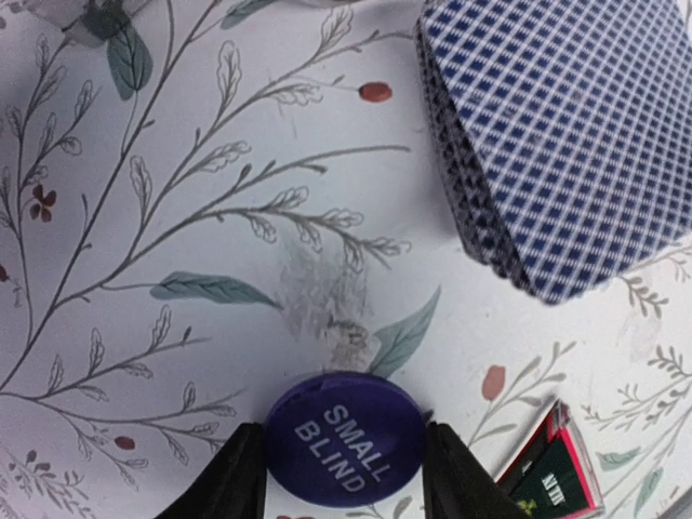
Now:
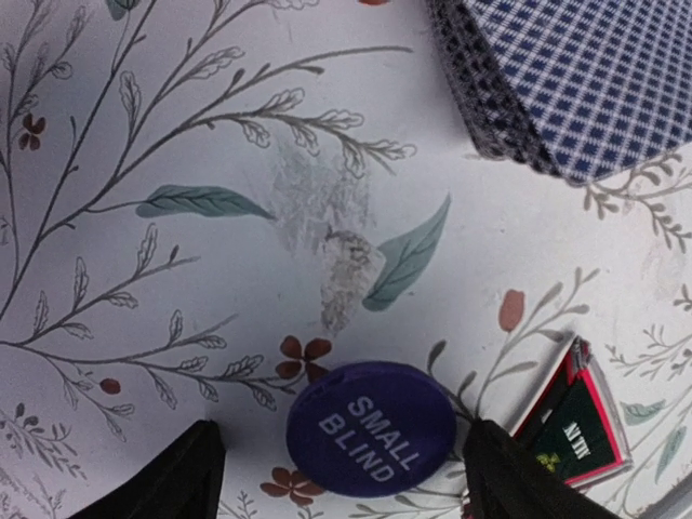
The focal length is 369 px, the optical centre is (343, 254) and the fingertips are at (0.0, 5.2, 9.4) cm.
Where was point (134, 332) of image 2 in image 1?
[149, 398]
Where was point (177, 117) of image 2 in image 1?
[188, 207]
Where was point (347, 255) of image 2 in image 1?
[346, 340]
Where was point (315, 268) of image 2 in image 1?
[317, 351]
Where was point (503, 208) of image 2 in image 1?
[488, 295]
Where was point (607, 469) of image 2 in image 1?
[580, 514]
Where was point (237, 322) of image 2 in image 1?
[246, 394]
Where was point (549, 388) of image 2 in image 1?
[529, 445]
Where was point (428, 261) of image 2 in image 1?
[419, 344]
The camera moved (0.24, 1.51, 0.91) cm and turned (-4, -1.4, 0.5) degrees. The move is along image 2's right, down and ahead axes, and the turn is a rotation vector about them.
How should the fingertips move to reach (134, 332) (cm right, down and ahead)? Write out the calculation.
Same point in image 1: (149, 398)
Lens distortion: too large to triangulate
Depth by eye ~ 8.8 cm
Right of the camera ~ -5.7 cm
Down from the camera ~ 2.1 cm
From the fingertips = (right, down, depth) - fingertips = (-5.7, 2.1, 8.8) - (0.0, 5.2, 9.4) = (-5.7, -3.1, -0.6) cm
Between the fingers? no
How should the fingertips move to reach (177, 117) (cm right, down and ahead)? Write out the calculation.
Same point in image 1: (188, 207)
Lens distortion: too large to triangulate
Depth by eye ~ 7.8 cm
Right of the camera ~ -3.9 cm
Down from the camera ~ -3.3 cm
From the fingertips = (right, down, depth) - fingertips = (-3.9, -3.3, 7.8) - (0.0, 5.2, 9.4) = (-3.9, -8.5, -1.6) cm
Between the fingers? no
